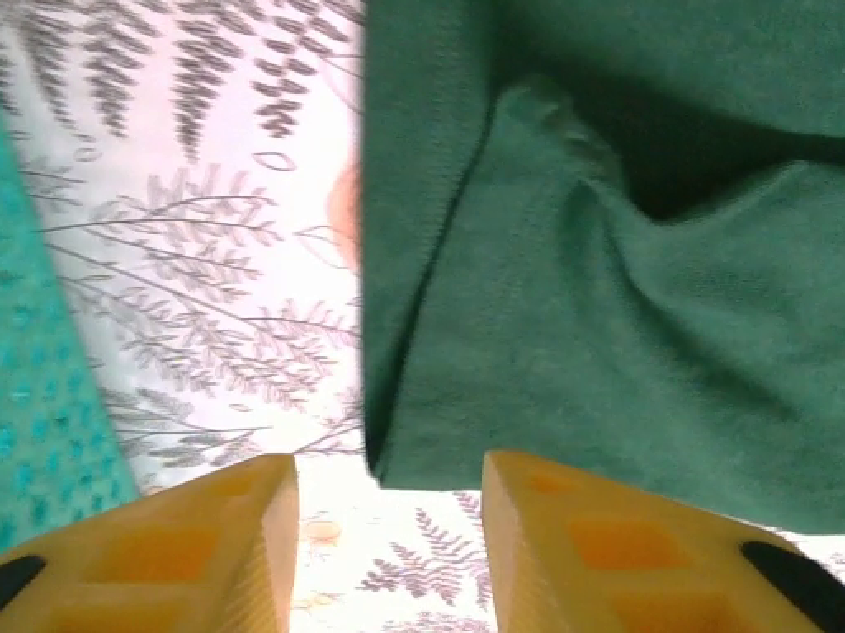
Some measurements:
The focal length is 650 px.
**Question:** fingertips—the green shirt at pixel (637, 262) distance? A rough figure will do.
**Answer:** 10 centimetres

